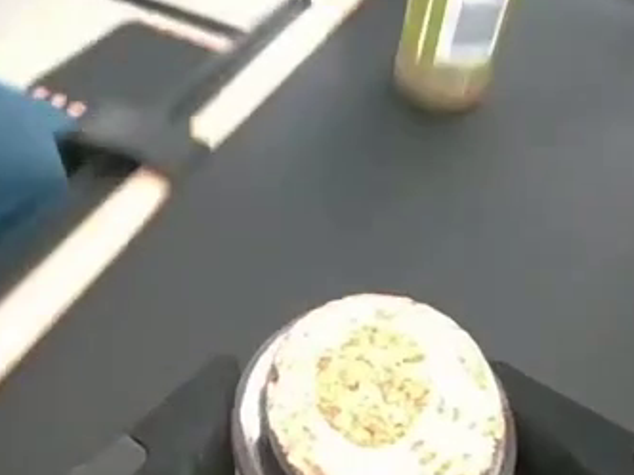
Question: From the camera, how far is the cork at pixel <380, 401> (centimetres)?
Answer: 7.5 cm

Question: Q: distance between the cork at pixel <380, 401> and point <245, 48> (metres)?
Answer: 0.262 m

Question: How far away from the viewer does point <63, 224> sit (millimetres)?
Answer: 225 mm

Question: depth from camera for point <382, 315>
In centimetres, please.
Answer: 8.4 cm

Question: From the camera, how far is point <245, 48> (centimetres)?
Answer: 30.8 cm

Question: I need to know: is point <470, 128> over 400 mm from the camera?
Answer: No

